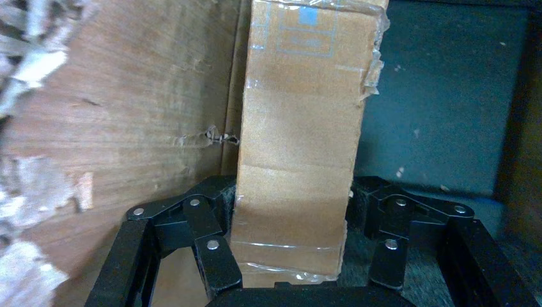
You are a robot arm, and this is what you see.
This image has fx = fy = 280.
Between the point at (495,206) and the point at (294,98), the object deeper in the scene is the point at (495,206).
The distance between the lens and the point at (295,257) is 133 millimetres.
Between the point at (394,91) and the point at (272,143), the object deeper in the scene is the point at (394,91).
The distance between the lens and the point at (297,118) is 123 millimetres.
